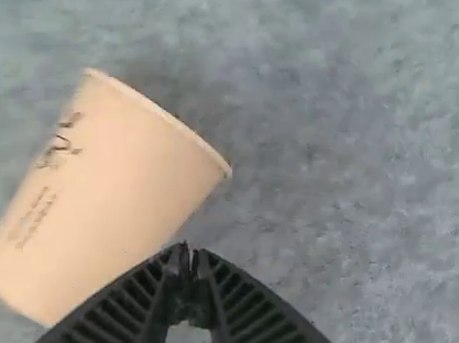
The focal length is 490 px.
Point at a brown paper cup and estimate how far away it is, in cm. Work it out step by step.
Location: (122, 174)
Opposite edges: (29, 317), (165, 113)
Span in the image = sqrt((165 - 29)**2 + (317 - 113)**2) = 245 px
Actual span ~ 9.2 cm
Depth = focal length * actual span / span in the image = 490 * 9.2 / 245 = 18.4 cm
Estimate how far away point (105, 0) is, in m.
0.283
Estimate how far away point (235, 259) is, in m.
0.253
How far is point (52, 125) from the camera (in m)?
0.259
